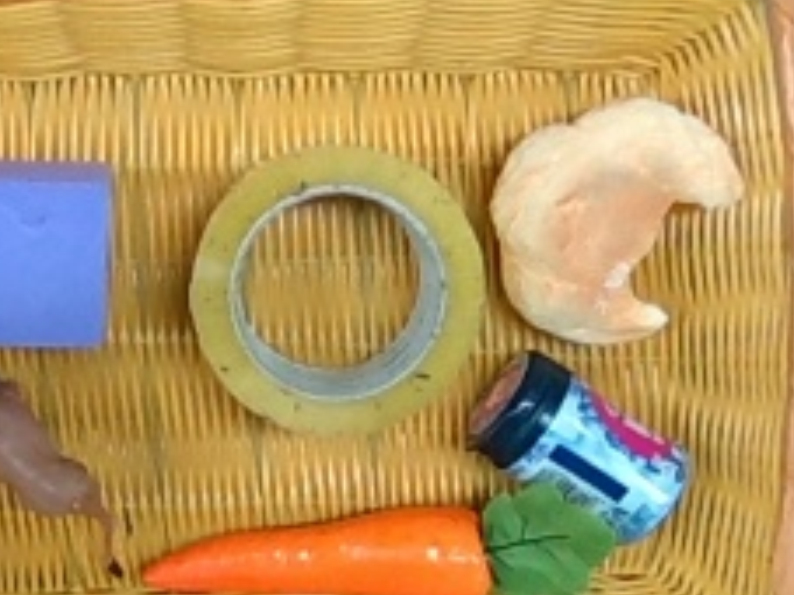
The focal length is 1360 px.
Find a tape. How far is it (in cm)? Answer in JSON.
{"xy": [236, 288], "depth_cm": 52.2}
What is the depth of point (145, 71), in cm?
53.1
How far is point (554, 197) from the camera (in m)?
0.499
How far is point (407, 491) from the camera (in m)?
0.569
